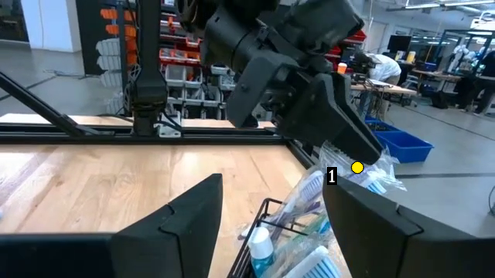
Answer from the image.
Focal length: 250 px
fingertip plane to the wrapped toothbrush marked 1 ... 8.2 centimetres
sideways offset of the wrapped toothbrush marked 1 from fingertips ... 7.6 centimetres right
